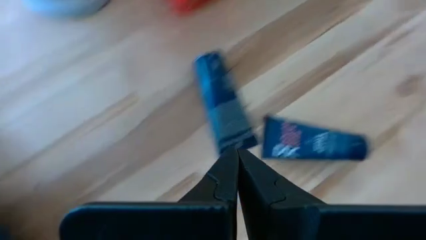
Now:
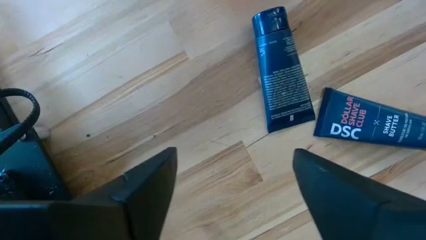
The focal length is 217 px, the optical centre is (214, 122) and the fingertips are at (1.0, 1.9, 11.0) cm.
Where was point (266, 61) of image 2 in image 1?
[210, 97]
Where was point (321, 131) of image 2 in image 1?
[267, 152]
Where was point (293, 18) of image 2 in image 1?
[231, 57]
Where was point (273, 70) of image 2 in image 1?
[217, 105]
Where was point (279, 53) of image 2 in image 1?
[219, 91]
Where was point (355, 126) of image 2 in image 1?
[294, 145]
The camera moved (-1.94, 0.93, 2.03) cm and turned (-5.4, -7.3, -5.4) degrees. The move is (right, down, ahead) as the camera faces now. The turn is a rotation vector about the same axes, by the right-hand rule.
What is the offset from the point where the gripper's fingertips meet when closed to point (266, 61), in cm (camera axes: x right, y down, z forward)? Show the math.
Match in image 1: (210, 97)
Lens distortion: small
Corrected for the turn = (210, 97) rotated by (5.4, 7.3, 5.4) degrees = (241, 77)
Shift in x = 241 − 266 = -25 px
Pixels from centre = 241 − 214 = 27 px
Depth = (focal length × move right − pixels from centre × move ahead) ÷ shift = (217 × (-1.94) − 27 × 2.03) ÷ (-25) = (-420.98 − 54.81) ÷ (-25) = -475.79 ÷ (-25) = 19.0 cm
Right of the camera = (x − centre x) × depth ÷ focal length = (266 − 214) × 19.0 ÷ 217 = 4.6 cm
Down from the camera = (y − centre y) × depth ÷ focal length = (61 − 122) × 19.0 ÷ 217 = -5.3 cm
Offset = (right, down, depth) − fingertips = (4.6, -5.3, 19.0) − (1.0, 1.9, 11.0) = (3.6, -7.2, 8.0) cm
Would closing now pinch that exact spot? no
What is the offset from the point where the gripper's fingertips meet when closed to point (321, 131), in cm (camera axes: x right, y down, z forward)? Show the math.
Match in image 1: (267, 152)
Lens distortion: small
Corrected for the turn = (267, 152) rotated by (5.4, 7.3, 5.4) degrees = (294, 138)
Shift in x = 294 − 321 = -27 px
Pixels from centre = 294 − 214 = 80 px
Depth = (focal length × move right − pixels from centre × move ahead) ÷ shift = (217 × (-1.94) − 80 × 2.03) ÷ (-27) = (-420.98 − 162.4) ÷ (-27) = -583.38 ÷ (-27) = 21.6 cm
Right of the camera = (x − centre x) × depth ÷ focal length = (321 − 214) × 21.6 ÷ 217 = 10.7 cm
Down from the camera = (y − centre y) × depth ÷ focal length = (131 − 122) × 21.6 ÷ 217 = 0.9 cm
Offset = (right, down, depth) − fingertips = (10.7, 0.9, 21.6) − (1.0, 1.9, 11.0) = (9.7, -1.0, 10.6) cm
Would closing now pinch that exact spot? no
